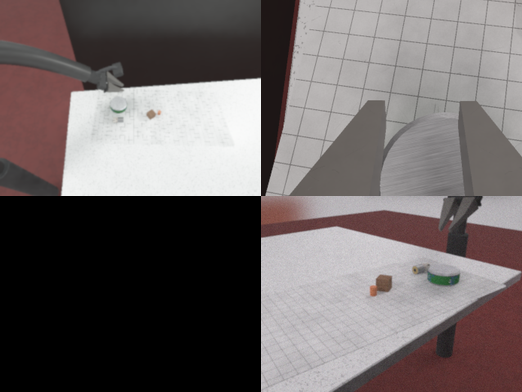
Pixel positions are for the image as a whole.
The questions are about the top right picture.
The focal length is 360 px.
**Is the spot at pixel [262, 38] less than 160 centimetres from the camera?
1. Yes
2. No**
1

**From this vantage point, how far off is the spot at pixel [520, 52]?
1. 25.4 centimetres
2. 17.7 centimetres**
1

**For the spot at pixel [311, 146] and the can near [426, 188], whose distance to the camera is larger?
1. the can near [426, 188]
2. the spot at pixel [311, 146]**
2

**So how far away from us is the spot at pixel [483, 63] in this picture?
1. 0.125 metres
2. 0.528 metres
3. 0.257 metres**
3

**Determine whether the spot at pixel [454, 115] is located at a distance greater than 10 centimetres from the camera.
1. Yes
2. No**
1

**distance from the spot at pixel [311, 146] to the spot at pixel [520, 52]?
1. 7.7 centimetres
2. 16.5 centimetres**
2

